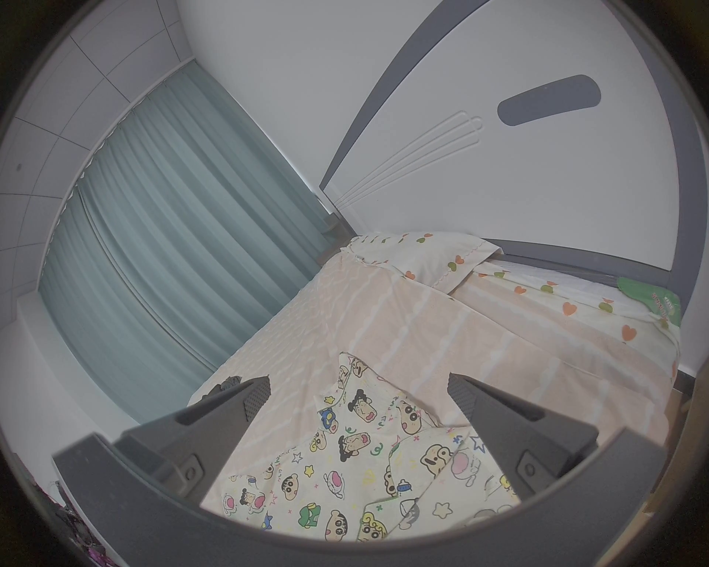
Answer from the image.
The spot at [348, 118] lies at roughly 46 cm from the camera.
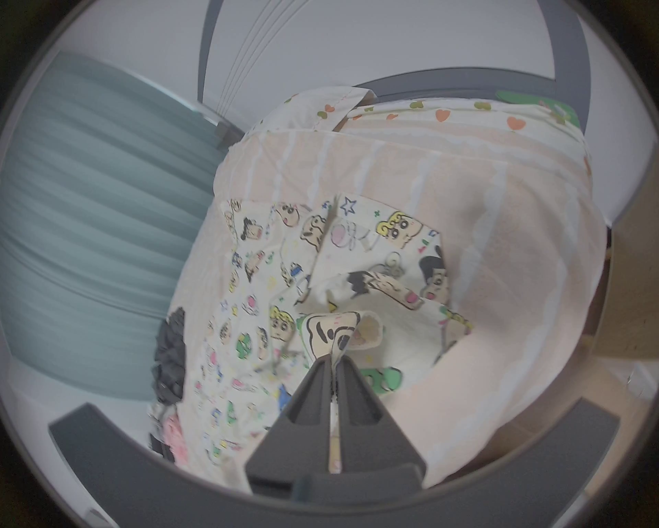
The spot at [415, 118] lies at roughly 21 cm from the camera.
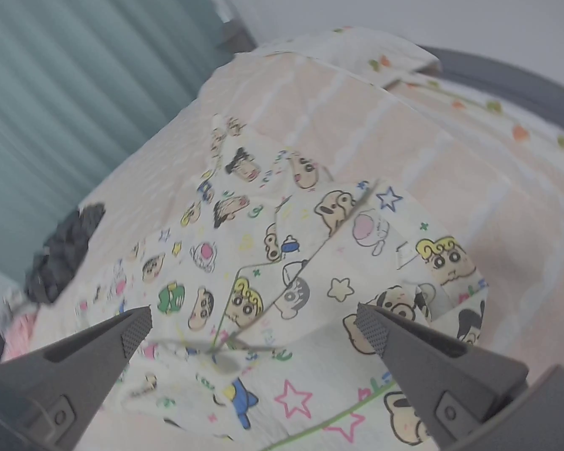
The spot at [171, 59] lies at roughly 105 cm from the camera.
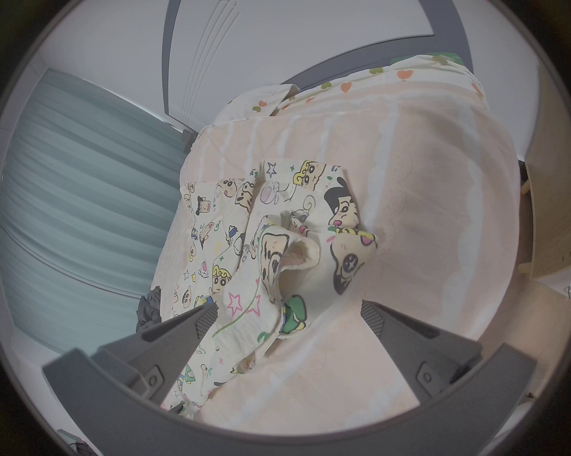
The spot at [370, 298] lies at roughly 9 cm from the camera.
